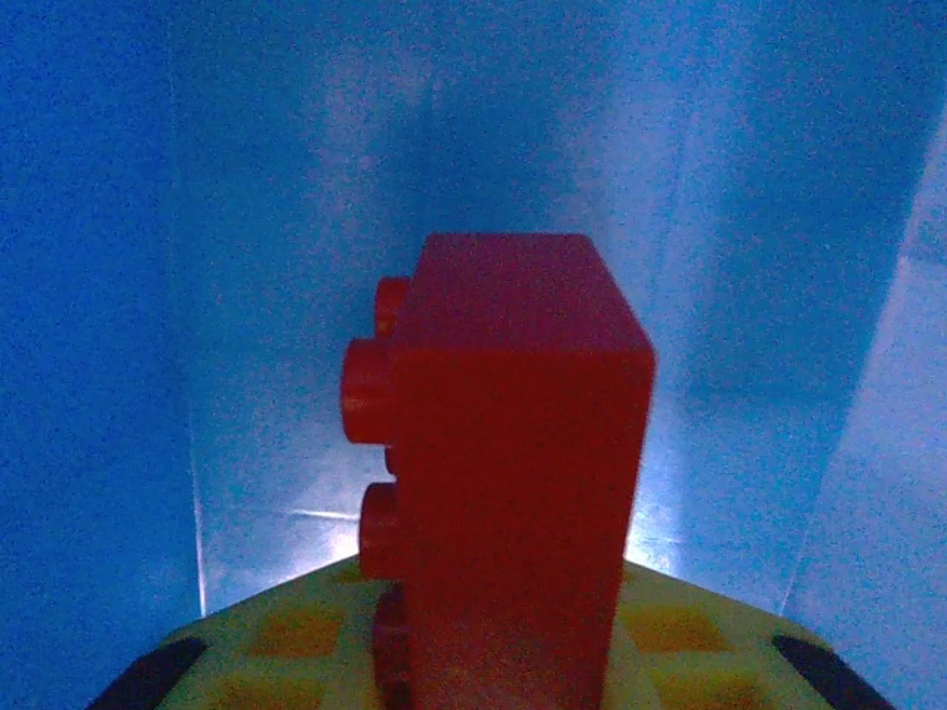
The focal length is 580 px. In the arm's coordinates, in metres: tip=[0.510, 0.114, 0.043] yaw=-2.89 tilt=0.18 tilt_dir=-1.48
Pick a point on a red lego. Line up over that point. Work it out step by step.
Red lego: at (505, 373)
Where the gripper would land: (479, 497)
Offset right in the picture ≈ 0.000 m
Offset up in the picture ≈ 0.045 m
Picture right, in the arm's axes = (cos(yaw), sin(yaw)) = (cos(-2.89), sin(-2.89)) = (-0.969, -0.249)
Picture up, in the arm's axes = (-sin(yaw), cos(yaw)) = (0.249, -0.969)
Move = offset right · picture right + offset up · picture up = 0.000 · (-0.969, -0.249) + 0.045 · (0.249, -0.969) = (0.011, -0.044) m
Target = tip + move = (0.510, 0.114) + (0.011, -0.044) = (0.521, 0.070) m
Length of the move = √(0.011² + (-0.044)²) = 0.045 m
Lined up to begin with (within 0.02 m)? 0.045 ≥ 0.02, so no
